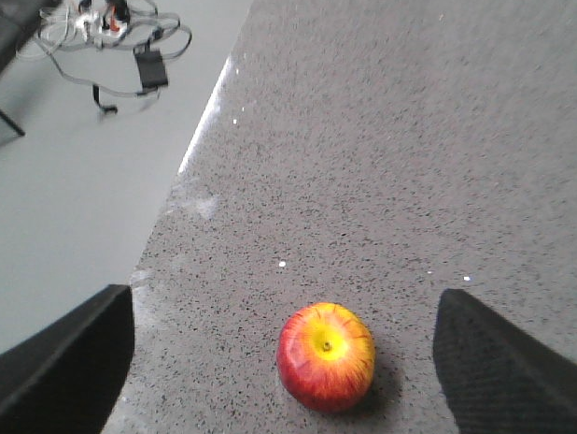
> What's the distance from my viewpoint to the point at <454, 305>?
around 11.1 cm
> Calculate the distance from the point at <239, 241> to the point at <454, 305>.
around 34.2 cm
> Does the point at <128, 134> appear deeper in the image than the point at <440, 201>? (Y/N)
Y
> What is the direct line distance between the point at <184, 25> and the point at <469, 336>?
around 216.5 cm
